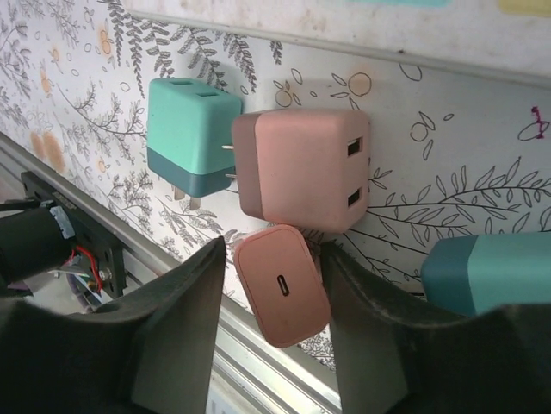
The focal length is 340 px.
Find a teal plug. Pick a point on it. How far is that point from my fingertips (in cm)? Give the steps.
Where the fingertips would meet: at (273, 249), depth: about 14.9 cm
Teal plug: at (191, 134), depth: about 14.3 cm
Forward = object depth - fingertip depth = 14.3 - 14.9 = -0.6 cm
Right of the fingertips: about -3.4 cm
Down from the fingertips: about -4.9 cm
Straight-line distance = sqrt(forward^2 + right^2 + down^2) = sqrt((-0.6)^2 + (-3.4)^2 + (-4.9)^2) = 6.0 cm
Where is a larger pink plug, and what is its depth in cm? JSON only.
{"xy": [301, 168], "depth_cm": 11.4}
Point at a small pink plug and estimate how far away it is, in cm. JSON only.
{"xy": [282, 285], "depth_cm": 11.7}
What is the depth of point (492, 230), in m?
0.11
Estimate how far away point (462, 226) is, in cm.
11.2
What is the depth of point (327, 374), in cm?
17.9
